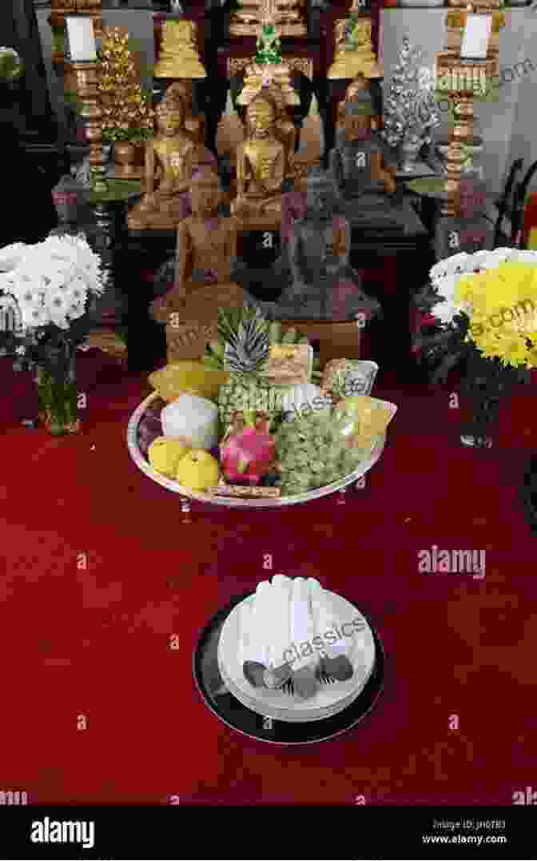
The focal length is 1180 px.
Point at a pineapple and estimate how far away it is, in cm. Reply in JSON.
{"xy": [246, 364], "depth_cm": 208.7}
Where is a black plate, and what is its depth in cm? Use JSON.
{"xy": [270, 726], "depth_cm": 165.8}
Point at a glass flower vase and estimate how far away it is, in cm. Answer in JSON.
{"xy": [483, 400], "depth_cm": 213.2}
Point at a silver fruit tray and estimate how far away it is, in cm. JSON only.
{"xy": [237, 500], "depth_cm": 191.6}
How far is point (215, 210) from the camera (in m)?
2.42
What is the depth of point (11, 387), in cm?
240.0
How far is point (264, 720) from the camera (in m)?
1.66
